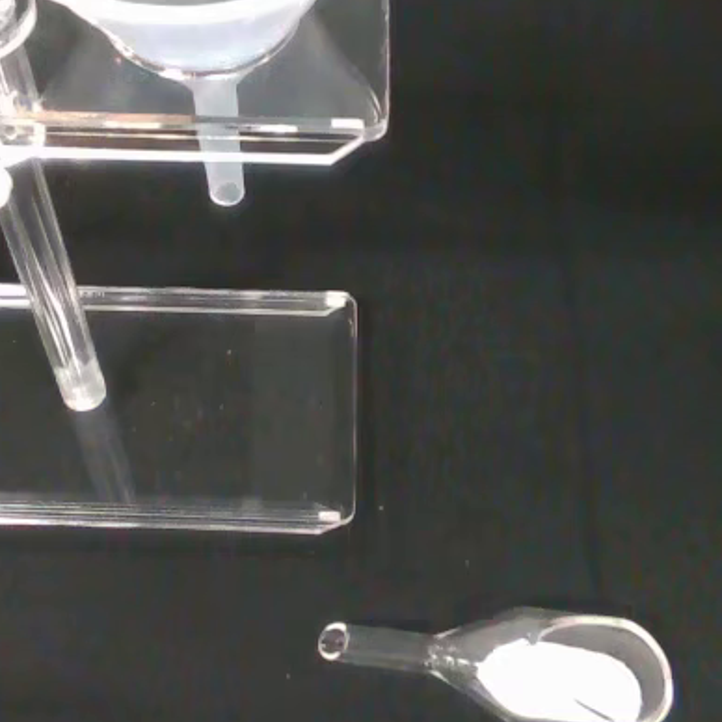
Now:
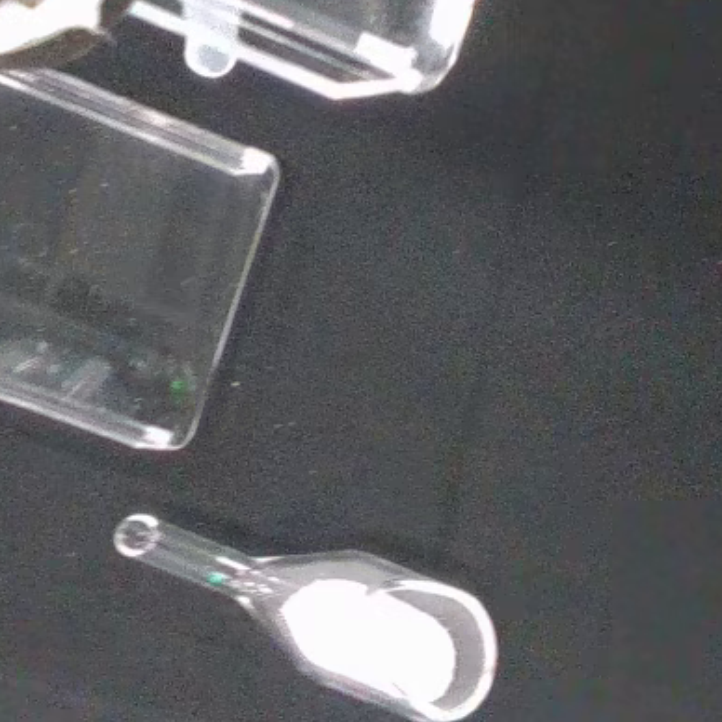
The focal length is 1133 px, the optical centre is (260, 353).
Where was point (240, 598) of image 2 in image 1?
[435, 672]
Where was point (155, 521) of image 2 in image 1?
[345, 626]
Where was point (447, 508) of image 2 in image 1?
[591, 562]
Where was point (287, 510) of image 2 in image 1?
[453, 597]
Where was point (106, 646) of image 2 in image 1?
out of view
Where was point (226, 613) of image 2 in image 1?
[425, 693]
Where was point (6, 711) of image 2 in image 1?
out of view
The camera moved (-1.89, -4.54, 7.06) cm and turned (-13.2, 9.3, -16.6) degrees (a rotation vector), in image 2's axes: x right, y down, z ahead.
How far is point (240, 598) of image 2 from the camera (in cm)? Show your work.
Same point in image 1: (435, 672)
Lens distortion: small
With the camera's turn undone = (435, 672) rotated by (13.2, -9.3, 16.6) degrees = (191, 413)
Shift in y = 413 − 598 = -185 px
Pixels from centre = 413 − 353 = 60 px
Depth = (focal length × move down − pixels from centre × move ahead) / shift = (1133 × (-4.54) − 60 × 7.06) / (-185) = (-5143.82 − 423.6) / (-185) = -5567.42 / (-185) = 30.1 cm
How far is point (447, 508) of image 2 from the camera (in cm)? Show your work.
Same point in image 1: (591, 562)
Lens distortion: small
With the camera's turn undone = (591, 562) rotated by (13.2, -9.3, 16.6) degrees = (363, 355)
Shift in y = 355 − 508 = -153 px
Pixels from centre = 355 − 353 = 2 px
Depth = (focal length × move down − pixels from centre × move ahead) / shift = (1133 × (-4.54) − 2 × 7.06) / (-153) = (-5143.82 − 14.12) / (-153) = -5157.94 / (-153) = 33.7 cm
